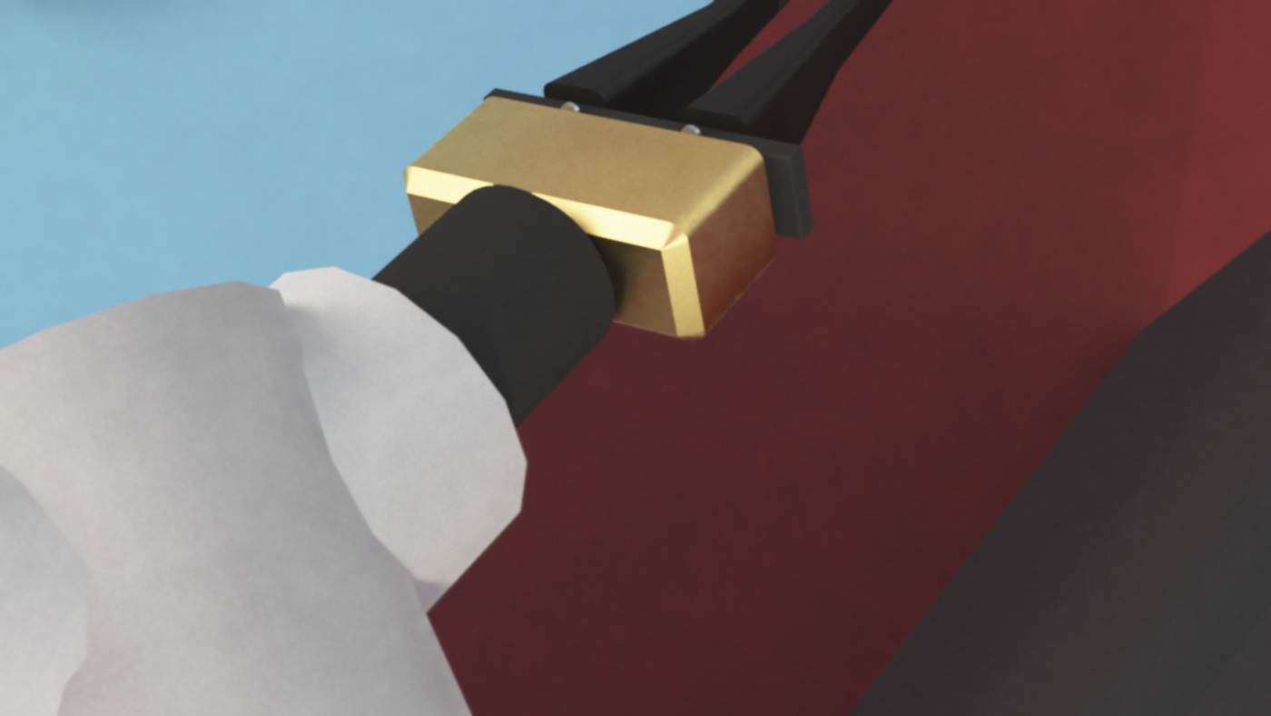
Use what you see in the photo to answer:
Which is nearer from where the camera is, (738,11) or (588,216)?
(588,216)

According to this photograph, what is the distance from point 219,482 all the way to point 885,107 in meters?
1.474

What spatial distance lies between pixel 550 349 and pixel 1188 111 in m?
1.439

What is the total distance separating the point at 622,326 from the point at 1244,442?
92.0cm

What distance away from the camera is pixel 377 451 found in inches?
16.26

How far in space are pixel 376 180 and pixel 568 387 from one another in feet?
2.897

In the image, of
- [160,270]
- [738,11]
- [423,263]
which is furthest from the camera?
[160,270]

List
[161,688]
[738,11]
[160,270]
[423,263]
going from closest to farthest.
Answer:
1. [161,688]
2. [423,263]
3. [738,11]
4. [160,270]

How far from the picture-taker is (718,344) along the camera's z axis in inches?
70.11

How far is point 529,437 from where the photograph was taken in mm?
1770

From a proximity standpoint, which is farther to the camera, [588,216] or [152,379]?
[588,216]

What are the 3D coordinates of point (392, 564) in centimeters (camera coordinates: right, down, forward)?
(-4.5, 3.8, 41.0)

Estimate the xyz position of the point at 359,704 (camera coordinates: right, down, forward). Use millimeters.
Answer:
(-48, 60, 381)

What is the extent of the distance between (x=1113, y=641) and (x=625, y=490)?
3.052 ft

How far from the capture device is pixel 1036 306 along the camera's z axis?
1.784m

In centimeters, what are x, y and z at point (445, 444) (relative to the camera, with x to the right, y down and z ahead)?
(-3.7, 1.7, 42.3)

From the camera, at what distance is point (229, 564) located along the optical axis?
37.8 centimetres

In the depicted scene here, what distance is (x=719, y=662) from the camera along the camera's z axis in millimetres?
1741

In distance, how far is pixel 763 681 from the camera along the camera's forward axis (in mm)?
1738

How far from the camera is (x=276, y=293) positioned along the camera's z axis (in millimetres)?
422

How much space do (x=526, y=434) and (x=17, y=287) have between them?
89.6 centimetres

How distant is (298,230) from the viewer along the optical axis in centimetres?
89.7
